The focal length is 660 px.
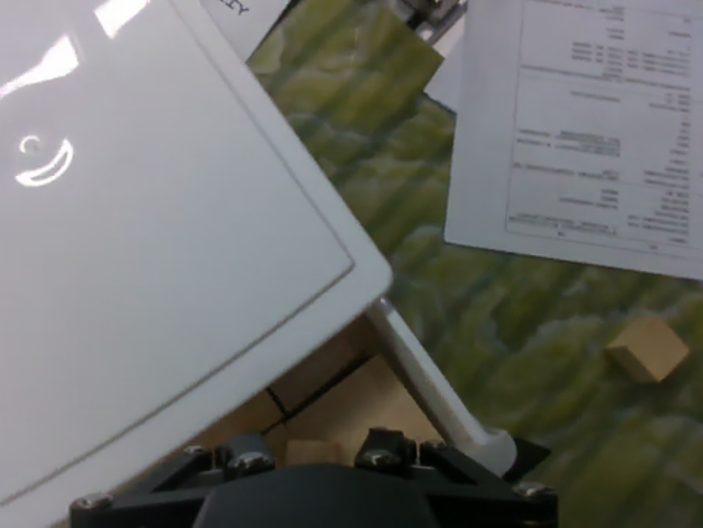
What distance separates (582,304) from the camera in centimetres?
45.1

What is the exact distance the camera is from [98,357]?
226 millimetres

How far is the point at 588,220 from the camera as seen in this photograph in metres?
0.462

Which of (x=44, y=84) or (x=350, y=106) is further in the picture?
(x=350, y=106)

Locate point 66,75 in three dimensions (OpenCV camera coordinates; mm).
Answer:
(-107, -71, 245)

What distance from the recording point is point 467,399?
433 mm

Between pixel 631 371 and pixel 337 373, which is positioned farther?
pixel 631 371

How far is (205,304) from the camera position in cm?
23.3

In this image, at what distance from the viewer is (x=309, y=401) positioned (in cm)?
27.7

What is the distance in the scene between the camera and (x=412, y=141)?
464 millimetres

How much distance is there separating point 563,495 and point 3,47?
0.392 m

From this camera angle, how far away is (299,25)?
0.474m

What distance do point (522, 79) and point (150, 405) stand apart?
0.365 metres

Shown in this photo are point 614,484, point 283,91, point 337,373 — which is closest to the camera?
point 337,373

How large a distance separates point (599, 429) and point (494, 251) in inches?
5.20

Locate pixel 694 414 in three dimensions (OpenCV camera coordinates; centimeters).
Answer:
(22.3, 9.8, 44.2)

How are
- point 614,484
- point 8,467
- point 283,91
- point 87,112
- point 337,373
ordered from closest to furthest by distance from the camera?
point 8,467 → point 87,112 → point 337,373 → point 614,484 → point 283,91

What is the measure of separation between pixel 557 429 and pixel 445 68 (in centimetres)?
25.8

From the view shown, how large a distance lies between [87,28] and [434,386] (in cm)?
18.9

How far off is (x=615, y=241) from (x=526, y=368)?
0.357ft

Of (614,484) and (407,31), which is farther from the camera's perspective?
(407,31)

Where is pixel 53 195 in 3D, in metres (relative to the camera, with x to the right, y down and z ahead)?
(-0.108, -0.025, 0.236)

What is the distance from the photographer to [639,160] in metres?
0.474
